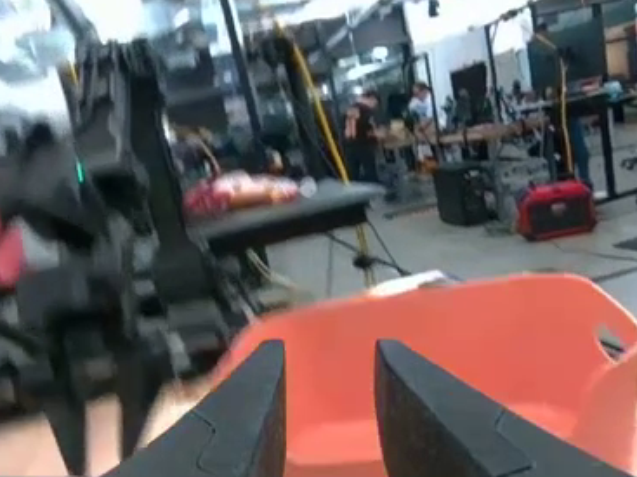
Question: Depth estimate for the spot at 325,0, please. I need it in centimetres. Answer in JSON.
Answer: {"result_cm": 486.4}

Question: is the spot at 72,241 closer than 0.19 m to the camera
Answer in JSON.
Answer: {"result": false}

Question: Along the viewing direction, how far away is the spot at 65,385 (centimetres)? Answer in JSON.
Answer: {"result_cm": 36.5}

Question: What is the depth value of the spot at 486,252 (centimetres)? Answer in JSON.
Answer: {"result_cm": 399.1}

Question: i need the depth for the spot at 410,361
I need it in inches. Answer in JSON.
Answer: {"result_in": 3.7}

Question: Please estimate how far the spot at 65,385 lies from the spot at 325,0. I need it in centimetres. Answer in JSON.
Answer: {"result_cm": 497.6}

